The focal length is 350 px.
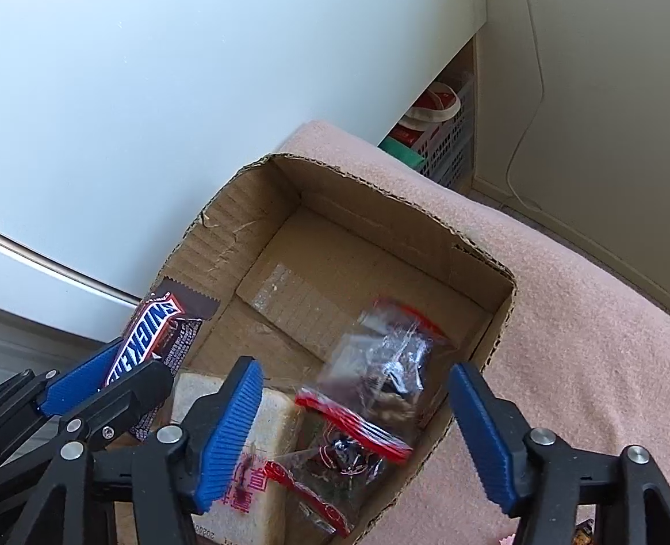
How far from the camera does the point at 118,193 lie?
202mm

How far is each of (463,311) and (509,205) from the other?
0.765m

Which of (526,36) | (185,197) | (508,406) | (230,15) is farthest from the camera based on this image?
(526,36)

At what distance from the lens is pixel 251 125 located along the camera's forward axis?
0.261 m

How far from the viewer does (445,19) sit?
37.0 centimetres

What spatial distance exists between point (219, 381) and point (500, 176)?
81.2 centimetres

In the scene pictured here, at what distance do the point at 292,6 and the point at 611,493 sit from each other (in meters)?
0.323

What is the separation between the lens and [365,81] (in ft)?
1.098

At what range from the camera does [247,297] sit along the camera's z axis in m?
0.239

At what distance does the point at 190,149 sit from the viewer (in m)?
0.230

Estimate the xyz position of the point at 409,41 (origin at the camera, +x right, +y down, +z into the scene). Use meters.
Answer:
(0.083, -0.272, 0.346)

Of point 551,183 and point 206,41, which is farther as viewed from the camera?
point 551,183

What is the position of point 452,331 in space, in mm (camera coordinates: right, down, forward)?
(66, 33, 191)

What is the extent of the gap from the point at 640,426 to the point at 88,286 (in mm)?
374

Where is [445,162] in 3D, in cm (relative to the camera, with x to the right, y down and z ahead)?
(23.4, -23.5, 70.5)

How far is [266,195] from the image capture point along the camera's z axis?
8.93 inches

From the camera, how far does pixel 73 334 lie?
209mm

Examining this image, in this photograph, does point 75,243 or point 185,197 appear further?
point 185,197

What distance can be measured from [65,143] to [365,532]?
25.1 centimetres

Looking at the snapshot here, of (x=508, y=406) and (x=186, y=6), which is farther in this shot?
(x=186, y=6)

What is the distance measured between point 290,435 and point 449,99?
1.919 ft

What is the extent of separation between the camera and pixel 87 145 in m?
0.167

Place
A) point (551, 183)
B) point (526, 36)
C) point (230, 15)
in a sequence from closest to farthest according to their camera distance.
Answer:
1. point (230, 15)
2. point (526, 36)
3. point (551, 183)
